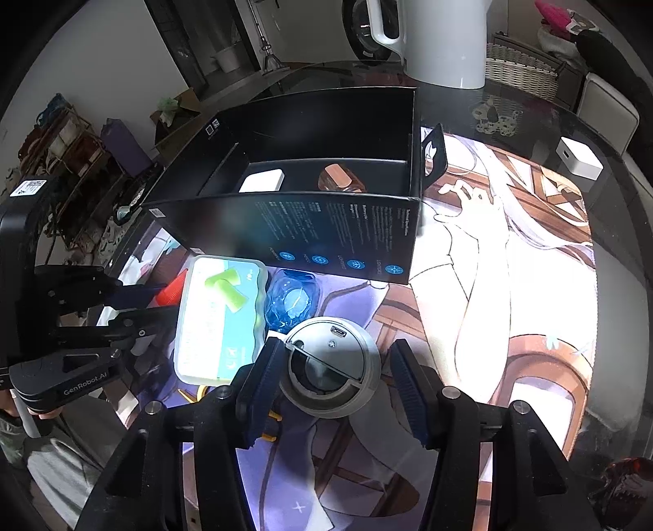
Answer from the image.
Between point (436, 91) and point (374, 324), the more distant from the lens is point (436, 91).
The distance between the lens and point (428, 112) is 23.5 centimeters.
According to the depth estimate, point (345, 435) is 11.8 centimeters from the camera.
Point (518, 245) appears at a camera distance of 14.4 centimeters.
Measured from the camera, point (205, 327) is 12.6 centimeters away.
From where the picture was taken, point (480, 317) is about 13.1 centimeters away.
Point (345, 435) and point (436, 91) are 41.4 centimeters apart.
